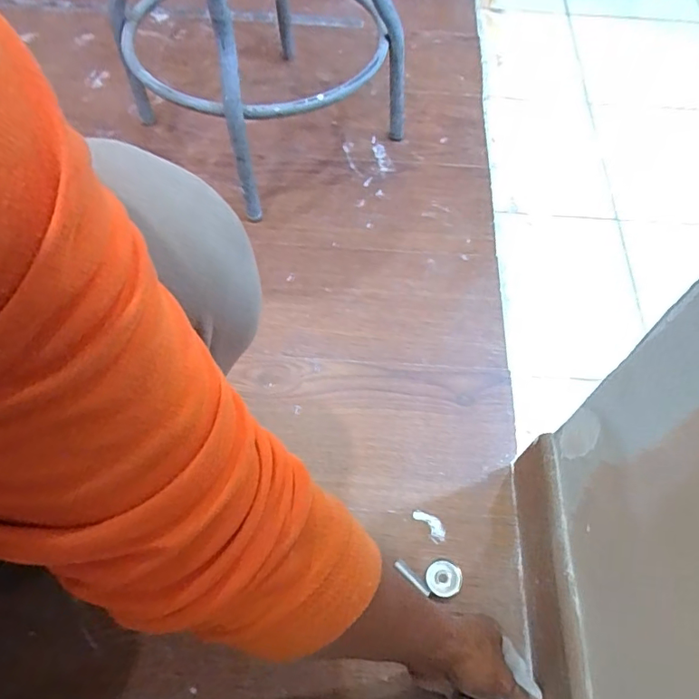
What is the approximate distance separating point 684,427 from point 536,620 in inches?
10.92

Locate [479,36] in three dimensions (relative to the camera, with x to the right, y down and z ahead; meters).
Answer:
(0.261, -0.611, 1.070)

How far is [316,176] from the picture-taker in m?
0.850

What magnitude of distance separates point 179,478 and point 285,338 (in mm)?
491

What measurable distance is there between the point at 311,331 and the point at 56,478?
0.528 m

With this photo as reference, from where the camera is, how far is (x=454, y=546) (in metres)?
0.541

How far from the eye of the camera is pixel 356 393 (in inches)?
25.50

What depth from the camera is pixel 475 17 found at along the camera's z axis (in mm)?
1083

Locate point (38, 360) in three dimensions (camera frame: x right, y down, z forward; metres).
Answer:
(-0.090, 0.004, 0.153)

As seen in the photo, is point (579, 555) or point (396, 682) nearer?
point (579, 555)

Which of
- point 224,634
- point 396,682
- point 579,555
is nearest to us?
point 224,634

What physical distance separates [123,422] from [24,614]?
47.2 cm

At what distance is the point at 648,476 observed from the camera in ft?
1.105

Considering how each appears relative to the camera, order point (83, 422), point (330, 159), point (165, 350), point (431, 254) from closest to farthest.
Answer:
point (83, 422) → point (165, 350) → point (431, 254) → point (330, 159)

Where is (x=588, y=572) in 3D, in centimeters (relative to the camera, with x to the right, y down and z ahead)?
(20.6, 19.2, 41.1)

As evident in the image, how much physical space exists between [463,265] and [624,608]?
0.514 m

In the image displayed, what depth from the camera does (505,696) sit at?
1.356 ft

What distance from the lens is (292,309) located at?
71.4 cm

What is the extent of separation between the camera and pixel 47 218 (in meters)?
0.148

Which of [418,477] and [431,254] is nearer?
[418,477]

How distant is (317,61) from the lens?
1.017 metres

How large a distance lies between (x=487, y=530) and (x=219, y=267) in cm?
43.6

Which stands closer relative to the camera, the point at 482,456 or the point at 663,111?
the point at 482,456
